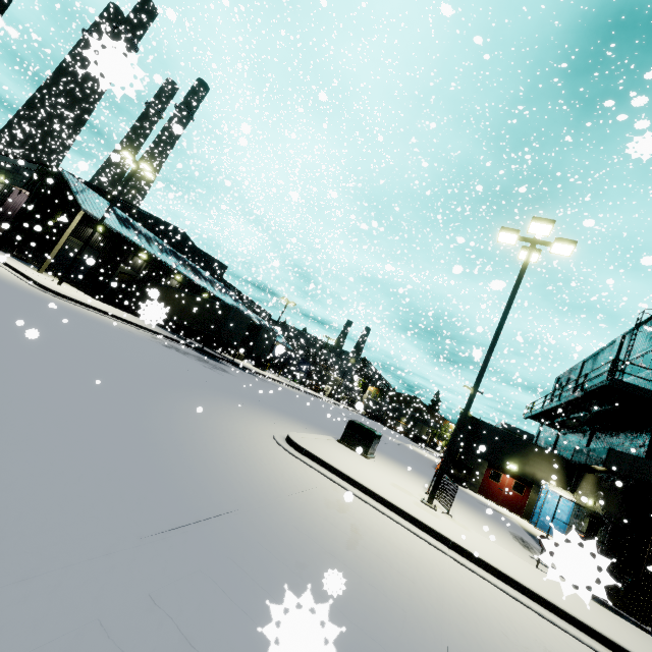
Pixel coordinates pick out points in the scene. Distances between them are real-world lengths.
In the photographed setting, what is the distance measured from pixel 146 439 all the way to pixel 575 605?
9.83 m

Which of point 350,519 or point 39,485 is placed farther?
point 350,519

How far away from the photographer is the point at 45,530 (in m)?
2.74

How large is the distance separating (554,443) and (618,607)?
2440 centimetres

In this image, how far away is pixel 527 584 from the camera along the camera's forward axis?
7.00 m

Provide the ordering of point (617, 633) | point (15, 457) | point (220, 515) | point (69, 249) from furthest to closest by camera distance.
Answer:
point (69, 249) > point (617, 633) > point (220, 515) > point (15, 457)

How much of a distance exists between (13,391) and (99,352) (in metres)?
5.44

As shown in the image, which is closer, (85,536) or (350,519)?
(85,536)

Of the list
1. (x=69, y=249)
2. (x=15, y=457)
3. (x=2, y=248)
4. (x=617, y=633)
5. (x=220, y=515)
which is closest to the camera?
(x=15, y=457)

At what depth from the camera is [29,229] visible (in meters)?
25.9

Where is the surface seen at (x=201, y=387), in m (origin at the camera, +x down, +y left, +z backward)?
(2.34, 4.73, -12.35)

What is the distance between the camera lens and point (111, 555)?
2814 millimetres

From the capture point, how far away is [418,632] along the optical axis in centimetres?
391

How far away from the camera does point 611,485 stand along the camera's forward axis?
17.7m

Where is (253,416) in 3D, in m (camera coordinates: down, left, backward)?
(3.29, 2.66, -11.89)

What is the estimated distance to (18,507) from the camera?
2.83m

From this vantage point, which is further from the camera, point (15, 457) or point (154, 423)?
point (154, 423)

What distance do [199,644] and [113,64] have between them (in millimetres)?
3523

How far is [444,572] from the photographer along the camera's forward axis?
6242 mm

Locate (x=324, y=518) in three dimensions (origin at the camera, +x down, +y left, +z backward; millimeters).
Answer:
(3500, 28, -5941)

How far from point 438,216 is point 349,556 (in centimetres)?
651

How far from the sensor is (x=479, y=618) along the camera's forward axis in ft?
16.6

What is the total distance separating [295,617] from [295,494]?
20.5ft
